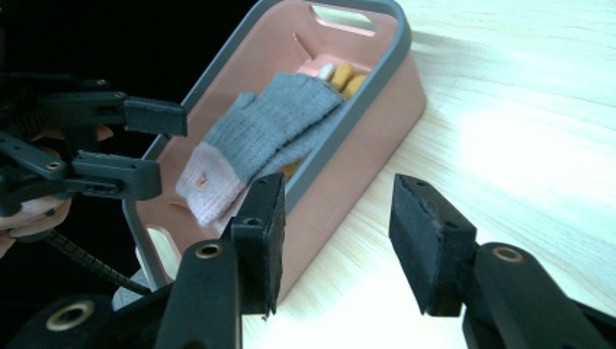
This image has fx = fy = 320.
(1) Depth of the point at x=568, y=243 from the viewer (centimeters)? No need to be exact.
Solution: Approx. 18 cm.
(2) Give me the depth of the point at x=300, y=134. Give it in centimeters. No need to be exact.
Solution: Approx. 24 cm.
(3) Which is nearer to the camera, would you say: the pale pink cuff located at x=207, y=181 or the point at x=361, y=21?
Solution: The pale pink cuff located at x=207, y=181.
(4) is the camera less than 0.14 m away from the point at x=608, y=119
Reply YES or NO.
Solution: NO.
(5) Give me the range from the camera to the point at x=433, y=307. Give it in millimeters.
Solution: Approx. 77 mm.
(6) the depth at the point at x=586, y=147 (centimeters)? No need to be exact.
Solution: Approx. 20 cm.
